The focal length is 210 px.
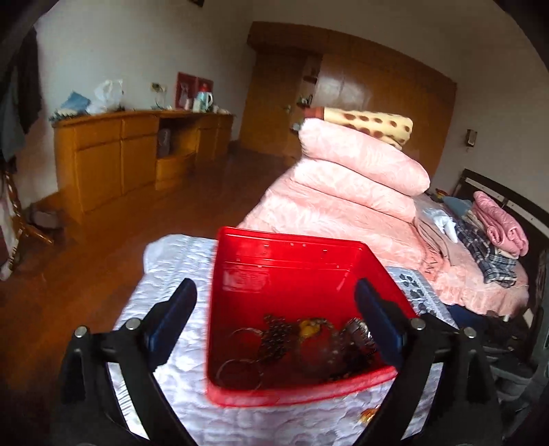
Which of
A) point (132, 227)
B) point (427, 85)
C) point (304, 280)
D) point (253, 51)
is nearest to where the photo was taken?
point (304, 280)

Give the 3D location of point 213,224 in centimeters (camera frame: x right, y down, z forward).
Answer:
(-42.9, -0.4, 140.6)

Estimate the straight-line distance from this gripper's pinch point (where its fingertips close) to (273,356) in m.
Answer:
0.13

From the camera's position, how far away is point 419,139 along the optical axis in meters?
2.65

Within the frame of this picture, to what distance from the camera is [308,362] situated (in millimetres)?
202

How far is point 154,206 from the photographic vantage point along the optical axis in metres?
1.40

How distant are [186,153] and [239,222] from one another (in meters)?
0.99

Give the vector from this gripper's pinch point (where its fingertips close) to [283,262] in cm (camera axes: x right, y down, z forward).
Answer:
(1.2, 2.7, 21.4)

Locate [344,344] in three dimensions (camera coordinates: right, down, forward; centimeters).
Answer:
(8.7, 15.2, 22.9)

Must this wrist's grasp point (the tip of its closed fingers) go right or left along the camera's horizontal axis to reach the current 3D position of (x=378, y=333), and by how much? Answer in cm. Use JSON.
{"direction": "right", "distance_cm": 4.7}

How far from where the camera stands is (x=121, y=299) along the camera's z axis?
705 mm

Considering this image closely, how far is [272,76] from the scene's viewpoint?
3206 millimetres

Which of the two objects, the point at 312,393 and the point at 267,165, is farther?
the point at 267,165

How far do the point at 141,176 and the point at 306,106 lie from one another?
2.84 meters

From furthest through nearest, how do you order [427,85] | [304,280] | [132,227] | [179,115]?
1. [427,85]
2. [179,115]
3. [132,227]
4. [304,280]

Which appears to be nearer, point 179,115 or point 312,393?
point 312,393

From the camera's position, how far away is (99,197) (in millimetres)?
1028

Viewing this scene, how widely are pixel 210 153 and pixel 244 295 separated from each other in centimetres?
239.9

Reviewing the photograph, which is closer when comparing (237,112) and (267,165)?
(267,165)

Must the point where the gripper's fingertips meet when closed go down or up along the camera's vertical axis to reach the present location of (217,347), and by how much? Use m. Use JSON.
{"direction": "down", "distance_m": 0.099}

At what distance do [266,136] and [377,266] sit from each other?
3.83m

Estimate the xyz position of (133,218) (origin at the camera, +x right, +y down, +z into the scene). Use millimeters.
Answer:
(-971, -51, 1207)

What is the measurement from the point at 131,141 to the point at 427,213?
1.99 meters

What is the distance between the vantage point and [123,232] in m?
1.06

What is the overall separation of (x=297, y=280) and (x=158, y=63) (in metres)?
2.34

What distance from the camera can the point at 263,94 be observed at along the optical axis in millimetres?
3406

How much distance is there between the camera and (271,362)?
195mm
